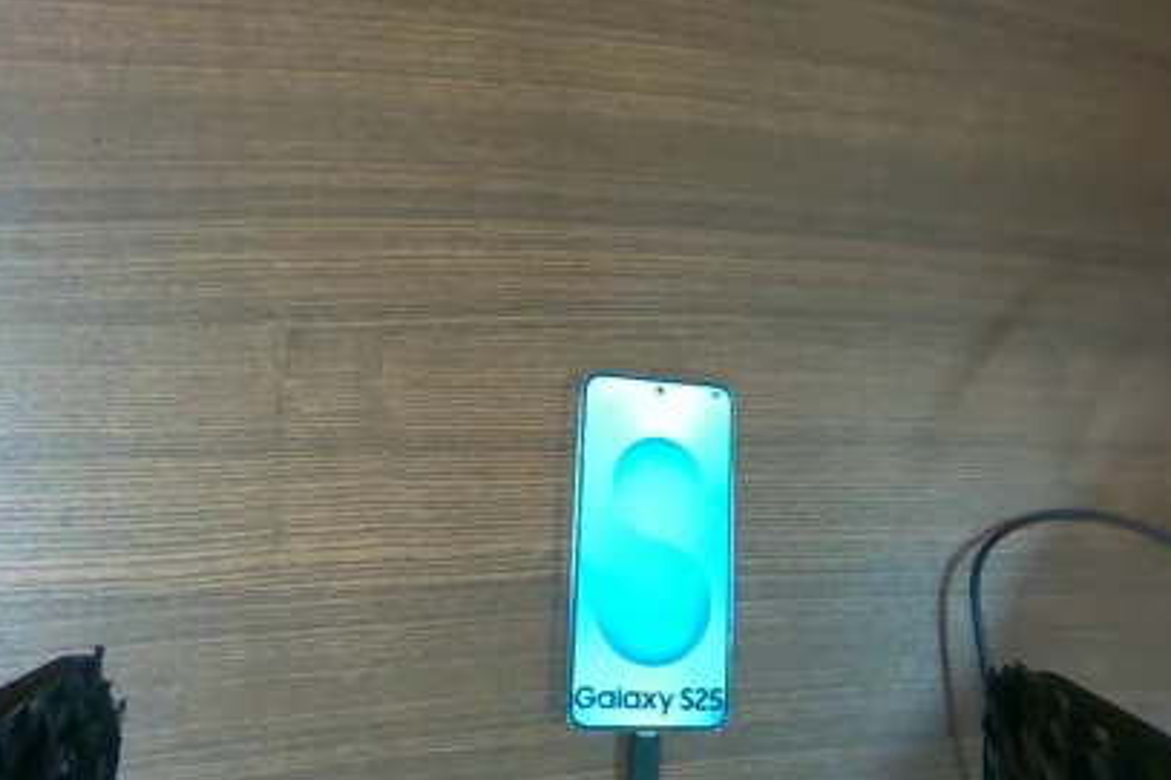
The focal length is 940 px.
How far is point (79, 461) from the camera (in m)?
0.348
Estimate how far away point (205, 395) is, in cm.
36.5
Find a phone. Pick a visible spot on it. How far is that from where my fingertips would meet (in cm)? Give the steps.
Where the fingertips would meet: at (559, 712), depth ≈ 9.5 cm
Phone: at (654, 490), depth ≈ 39.8 cm
Forward = object depth − fingertip depth = 39.8 − 9.5 = 30.3 cm
Right of the fingertips ≈ 3.7 cm
Down from the fingertips ≈ 1.3 cm
Straight-line distance = √(forward² + right² + down²) = √(30.3² + 3.7² + 1.3²) = 30.6 cm
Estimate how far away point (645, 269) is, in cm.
42.6
